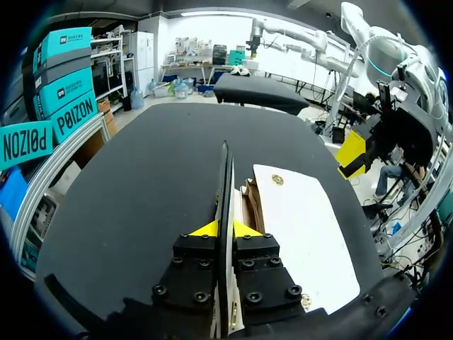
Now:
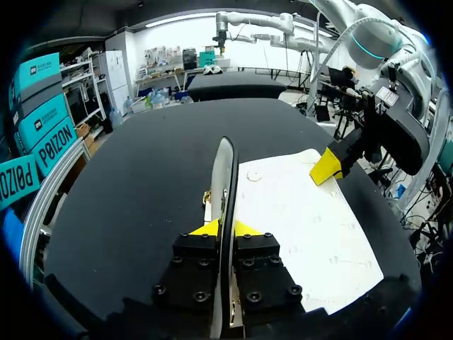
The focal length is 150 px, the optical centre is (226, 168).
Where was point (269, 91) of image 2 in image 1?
[291, 105]
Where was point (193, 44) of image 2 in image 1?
[225, 41]
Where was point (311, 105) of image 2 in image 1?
[329, 125]
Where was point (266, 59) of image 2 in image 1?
[294, 70]
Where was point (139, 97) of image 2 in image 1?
[163, 82]
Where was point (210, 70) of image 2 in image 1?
[238, 71]
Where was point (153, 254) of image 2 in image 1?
[162, 242]
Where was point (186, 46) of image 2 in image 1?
[218, 42]
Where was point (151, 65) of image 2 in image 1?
[180, 53]
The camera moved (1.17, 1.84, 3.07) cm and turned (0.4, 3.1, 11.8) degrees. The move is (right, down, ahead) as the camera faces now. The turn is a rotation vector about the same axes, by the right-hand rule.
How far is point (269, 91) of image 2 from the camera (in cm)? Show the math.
In image 1: (291, 105)
Lens distortion: too large to triangulate
Depth ≈ 93.7 cm
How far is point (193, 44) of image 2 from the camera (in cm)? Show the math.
In image 1: (225, 41)
Lens distortion: too large to triangulate
Depth ≈ 336.1 cm
